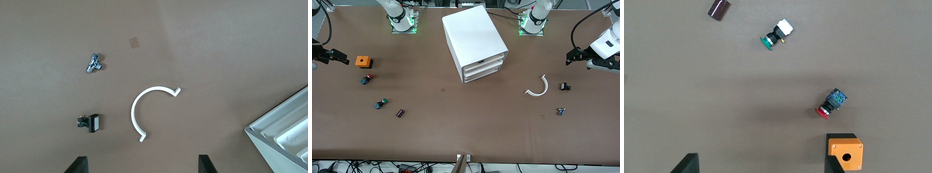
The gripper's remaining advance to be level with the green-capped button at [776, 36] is 36.3 cm.
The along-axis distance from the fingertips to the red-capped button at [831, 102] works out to 36.8 cm.
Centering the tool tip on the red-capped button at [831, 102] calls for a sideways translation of 14.9 cm to the right.
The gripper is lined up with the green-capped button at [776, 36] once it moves 1.1 cm to the right and 12.5 cm up.
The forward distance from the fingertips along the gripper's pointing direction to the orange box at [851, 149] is 34.1 cm.
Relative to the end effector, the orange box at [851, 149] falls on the right.
